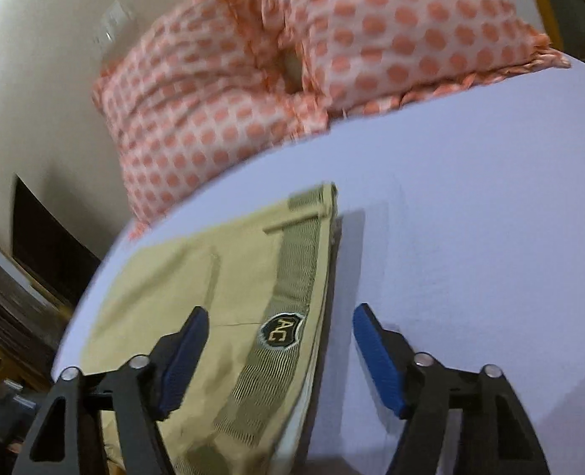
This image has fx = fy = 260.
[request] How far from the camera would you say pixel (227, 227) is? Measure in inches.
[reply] About 9.3 inches.
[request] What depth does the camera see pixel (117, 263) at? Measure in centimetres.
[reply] Around 48.9 centimetres.
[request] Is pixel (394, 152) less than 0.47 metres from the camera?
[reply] yes
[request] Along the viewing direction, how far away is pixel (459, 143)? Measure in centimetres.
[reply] It's 17.9 centimetres away.
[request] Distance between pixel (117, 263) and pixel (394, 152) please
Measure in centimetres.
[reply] The distance is about 57.6 centimetres.
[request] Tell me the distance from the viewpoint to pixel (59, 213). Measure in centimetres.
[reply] Its depth is about 83.8 centimetres.
